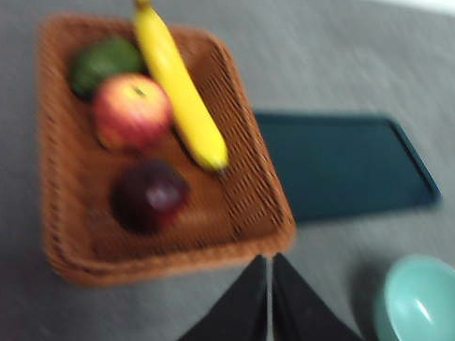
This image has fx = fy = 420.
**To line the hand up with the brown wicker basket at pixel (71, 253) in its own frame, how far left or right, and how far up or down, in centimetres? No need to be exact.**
14 left, 9 down

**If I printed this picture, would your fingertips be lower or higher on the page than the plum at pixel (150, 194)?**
lower

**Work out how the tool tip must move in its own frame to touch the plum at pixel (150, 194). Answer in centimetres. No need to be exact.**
10 left, 7 down, 20 forward

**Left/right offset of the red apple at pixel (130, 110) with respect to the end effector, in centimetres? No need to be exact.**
12 left

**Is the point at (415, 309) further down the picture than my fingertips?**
yes

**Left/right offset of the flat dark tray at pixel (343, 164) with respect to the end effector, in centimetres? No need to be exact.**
9 right

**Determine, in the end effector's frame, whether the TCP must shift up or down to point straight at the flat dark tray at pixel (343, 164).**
down

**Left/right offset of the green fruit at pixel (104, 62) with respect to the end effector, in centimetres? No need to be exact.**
16 left

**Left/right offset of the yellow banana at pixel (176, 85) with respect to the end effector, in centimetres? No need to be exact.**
10 left

